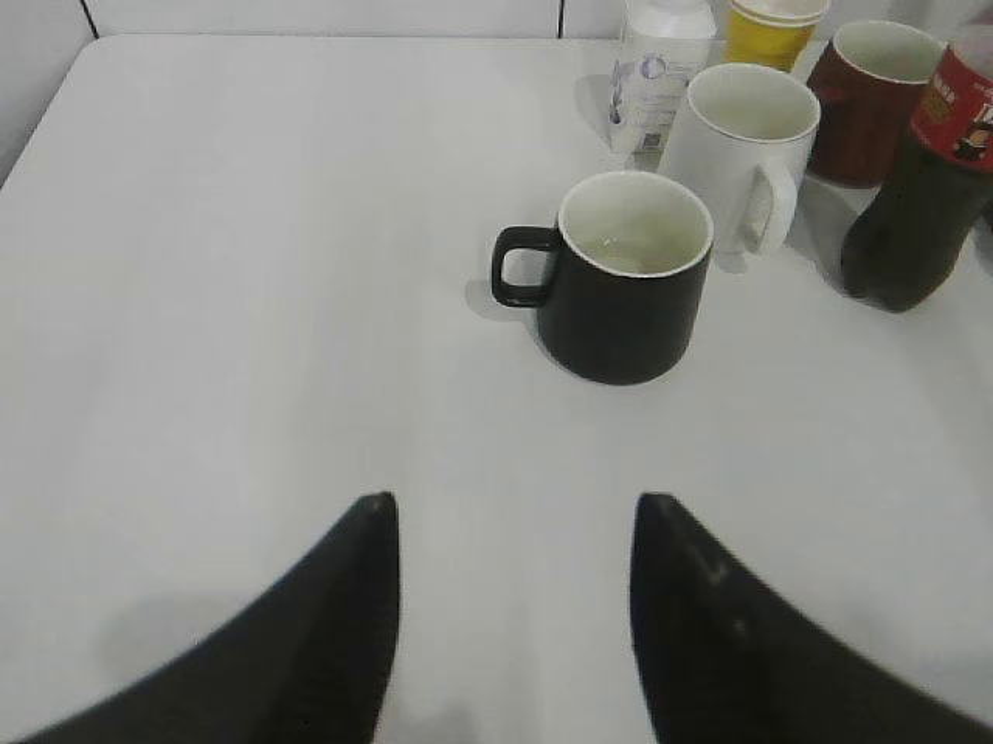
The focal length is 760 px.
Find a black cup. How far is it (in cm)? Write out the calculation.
Location: (615, 298)
Opposite edges: (495, 245), (698, 296)
Apparent size = √((698 − 495)² + (296 − 245)²) = 209 px
True size ≈ 10.9 cm
Depth = focal length × true size ÷ apparent size = 760 × 10.9 ÷ 209 = 39.6 cm
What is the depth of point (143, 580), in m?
0.348
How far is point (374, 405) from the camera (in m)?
0.413
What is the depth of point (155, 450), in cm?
39.1
